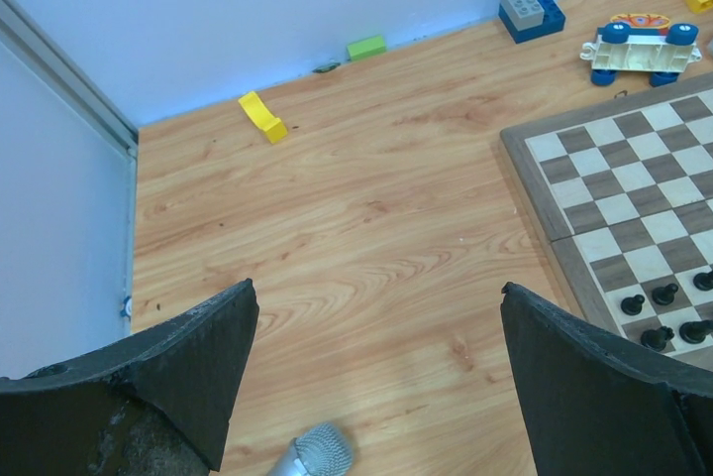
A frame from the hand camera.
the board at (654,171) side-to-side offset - right 263 millimetres
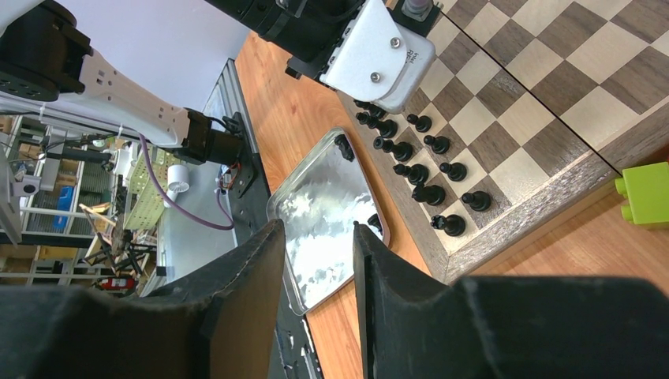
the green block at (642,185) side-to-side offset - right 176 millimetres
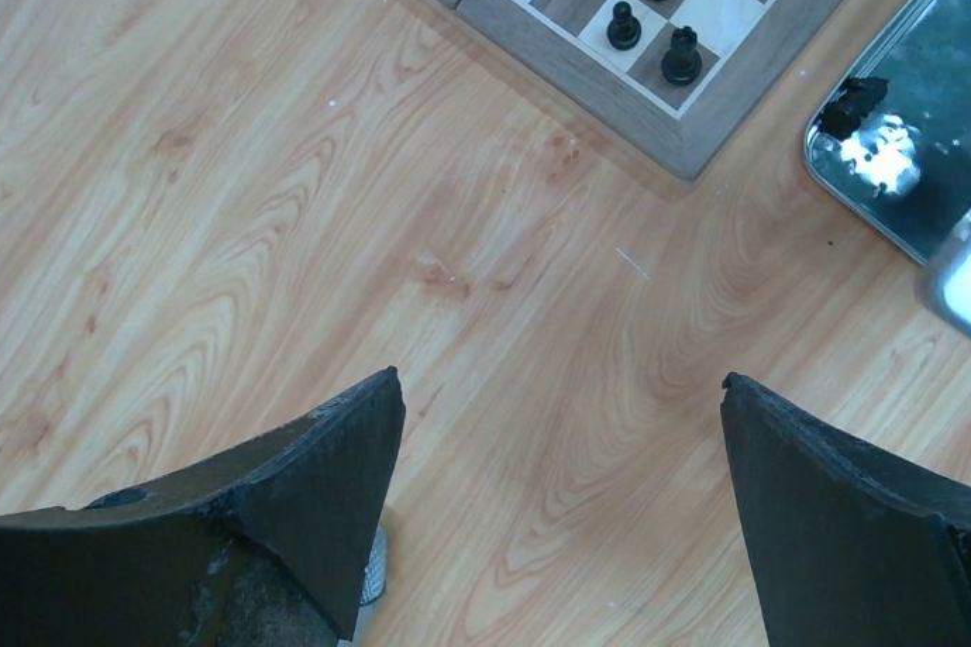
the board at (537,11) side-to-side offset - left 14 millimetres
